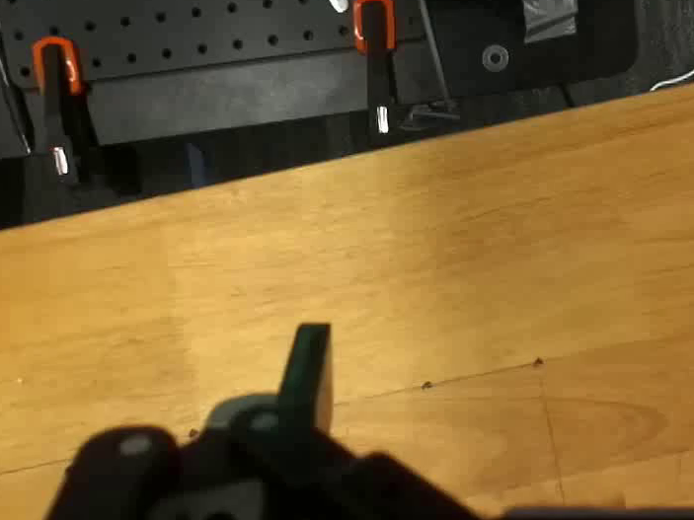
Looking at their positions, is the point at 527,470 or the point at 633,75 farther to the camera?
the point at 633,75

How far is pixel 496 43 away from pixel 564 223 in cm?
14.1

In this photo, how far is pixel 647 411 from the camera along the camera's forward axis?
42.9 cm

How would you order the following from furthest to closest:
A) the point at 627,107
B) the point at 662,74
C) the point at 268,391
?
the point at 662,74 > the point at 268,391 > the point at 627,107

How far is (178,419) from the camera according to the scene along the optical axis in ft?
1.452

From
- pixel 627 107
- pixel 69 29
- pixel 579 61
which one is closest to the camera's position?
pixel 627 107

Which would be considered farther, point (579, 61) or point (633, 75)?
point (633, 75)

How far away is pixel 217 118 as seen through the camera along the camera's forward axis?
52.4 cm

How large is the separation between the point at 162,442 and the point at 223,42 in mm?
439

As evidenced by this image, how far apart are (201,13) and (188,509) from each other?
0.451 meters

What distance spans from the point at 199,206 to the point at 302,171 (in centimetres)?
6.3

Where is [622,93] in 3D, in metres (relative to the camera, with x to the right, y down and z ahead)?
(0.493, -0.299, 1.264)

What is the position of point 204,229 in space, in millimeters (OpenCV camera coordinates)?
(-82, -18, 425)

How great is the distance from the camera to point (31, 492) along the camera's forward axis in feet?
1.488

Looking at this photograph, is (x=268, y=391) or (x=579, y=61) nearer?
(x=268, y=391)

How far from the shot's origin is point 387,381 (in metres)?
0.433

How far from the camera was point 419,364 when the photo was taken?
43.1 cm

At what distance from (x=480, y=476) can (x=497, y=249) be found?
0.460 ft

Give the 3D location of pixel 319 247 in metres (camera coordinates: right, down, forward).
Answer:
(-0.016, -0.007, 0.423)

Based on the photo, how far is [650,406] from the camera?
428 millimetres

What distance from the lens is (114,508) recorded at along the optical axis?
96mm

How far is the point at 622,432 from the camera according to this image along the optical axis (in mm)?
432
